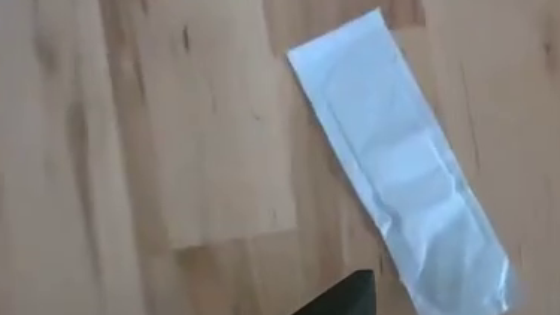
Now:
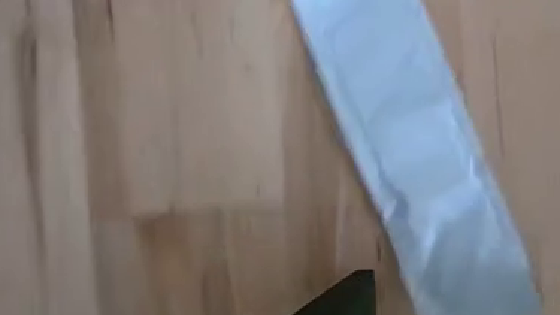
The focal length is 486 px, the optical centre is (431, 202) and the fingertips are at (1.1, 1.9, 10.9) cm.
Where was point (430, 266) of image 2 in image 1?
[425, 271]
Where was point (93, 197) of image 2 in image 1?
[138, 237]
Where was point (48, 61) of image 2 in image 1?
[95, 130]
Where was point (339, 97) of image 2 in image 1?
[335, 135]
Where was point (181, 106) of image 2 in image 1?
[205, 156]
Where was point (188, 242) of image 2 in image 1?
[219, 268]
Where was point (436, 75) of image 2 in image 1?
[415, 108]
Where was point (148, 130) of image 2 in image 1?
[179, 178]
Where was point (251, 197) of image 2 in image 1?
[269, 226]
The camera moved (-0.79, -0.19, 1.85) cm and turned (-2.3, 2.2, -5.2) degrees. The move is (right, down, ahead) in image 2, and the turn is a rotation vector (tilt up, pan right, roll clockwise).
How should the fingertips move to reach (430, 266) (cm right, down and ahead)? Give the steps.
Same point in image 1: (425, 271)
Lens distortion: small
Without the rotation = (425, 271) rotated by (2.3, -2.2, 5.2) degrees = (401, 250)
Disparity in x = 401 - 430 = -29 px
Pixels from centre = 401 - 431 = -30 px
Depth = (focal length · move right - pixels from centre · move ahead) / disparity = (486 · (-0.79) - (-30) · 1.85) / (-29) = (-383.94 - (-55.5)) / (-29) = -328.44 / (-29) = 11.3 cm
Right of the camera = (x - centre x) · depth / focal length = (430 - 431) · 11.3 / 486 = 0.0 cm
Down from the camera = (y - centre y) · depth / focal length = (266 - 202) · 11.3 / 486 = 1.5 cm
From the fingertips = (right, down, depth) - fingertips = (0.0, 1.5, 11.3) - (1.1, 1.9, 10.9) = (-1.1, -0.4, 0.4) cm
Is that point where the fingertips would close? yes
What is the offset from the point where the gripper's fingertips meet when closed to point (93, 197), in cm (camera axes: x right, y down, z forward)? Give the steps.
Same point in image 1: (138, 237)
Lens distortion: small
Without the rotation = (138, 237) rotated by (2.3, -2.2, 5.2) degrees = (111, 190)
Disparity in x = 111 - 93 = 18 px
Pixels from centre = 111 - 431 = -320 px
Depth = (focal length · move right - pixels from centre · move ahead) / disparity = (486 · (-0.79) - (-320) · 1.85) / 18 = (-383.94 - (-592)) / 18 = 208.06 / 18 = 11.6 cm
Right of the camera = (x - centre x) · depth / focal length = (93 - 431) · 11.6 / 486 = -8.1 cm
Down from the camera = (y - centre y) · depth / focal length = (197 - 202) · 11.6 / 486 = -0.1 cm
From the fingertips = (right, down, depth) - fingertips = (-8.1, -0.1, 11.6) - (1.1, 1.9, 10.9) = (-9.2, -2.0, 0.7) cm
Is that point where the fingertips would close? no
